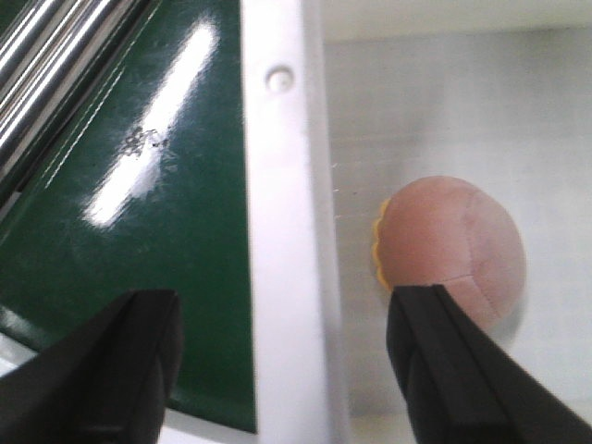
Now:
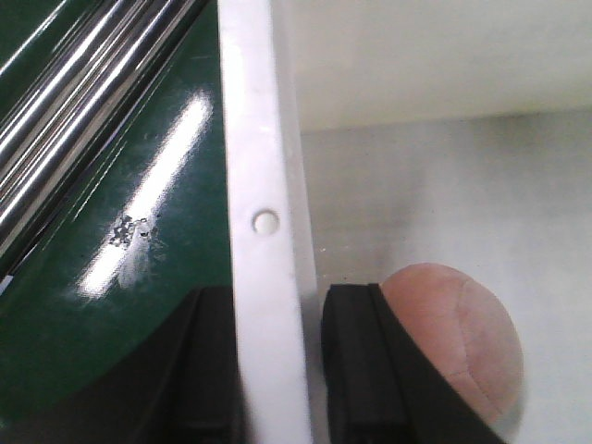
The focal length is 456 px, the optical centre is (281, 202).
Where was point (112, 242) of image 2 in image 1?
[123, 152]
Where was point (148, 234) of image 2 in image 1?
[159, 145]
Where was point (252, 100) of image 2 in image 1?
out of view
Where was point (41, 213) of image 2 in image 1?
[51, 120]
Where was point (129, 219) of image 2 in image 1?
[139, 130]
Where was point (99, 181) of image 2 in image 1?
[111, 88]
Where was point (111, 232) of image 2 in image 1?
[122, 142]
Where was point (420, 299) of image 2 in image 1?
[431, 208]
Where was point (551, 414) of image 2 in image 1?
[551, 327]
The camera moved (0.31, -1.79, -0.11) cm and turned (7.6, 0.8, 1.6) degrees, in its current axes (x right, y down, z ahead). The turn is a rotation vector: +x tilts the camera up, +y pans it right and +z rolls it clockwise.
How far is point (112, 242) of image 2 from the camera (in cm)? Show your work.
Match in image 1: (123, 152)
Lens distortion: small
Without the rotation = (123, 152) rotated by (-7.6, -0.8, -1.6) degrees = (116, 217)
Parallax in y = 217 - 242 = -25 px
Pixels from centre = 217 - 202 = 15 px
Depth = (focal length * move down - pixels from centre * move ahead) / parallax = (456 * (-1.79) - 15 * (-0.11)) / (-25) = (-816.24 - (-1.65)) / (-25) = -814.59 / (-25) = 32.6 cm
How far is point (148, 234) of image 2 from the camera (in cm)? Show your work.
Match in image 1: (159, 145)
Lens distortion: small
Without the rotation = (159, 145) rotated by (-7.6, -0.8, -1.6) degrees = (152, 209)
Parallax in y = 209 - 234 = -25 px
Pixels from centre = 209 - 202 = 7 px
Depth = (focal length * move down - pixels from centre * move ahead) / parallax = (456 * (-1.79) - 7 * (-0.11)) / (-25) = (-816.24 - (-0.77)) / (-25) = -815.47 / (-25) = 32.6 cm
